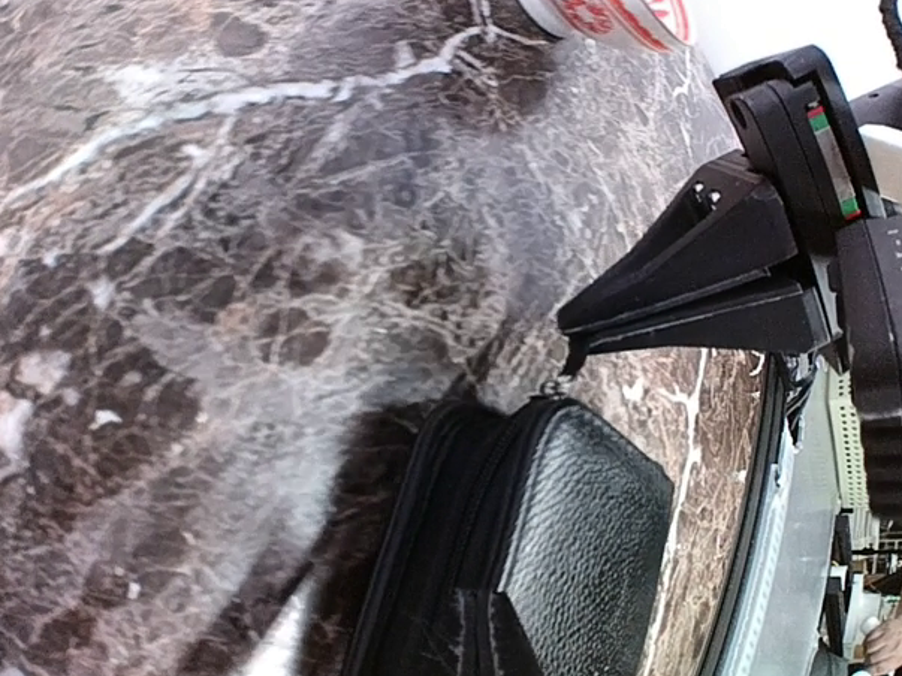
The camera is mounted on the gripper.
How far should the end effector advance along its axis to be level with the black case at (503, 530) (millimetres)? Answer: About 19 mm.
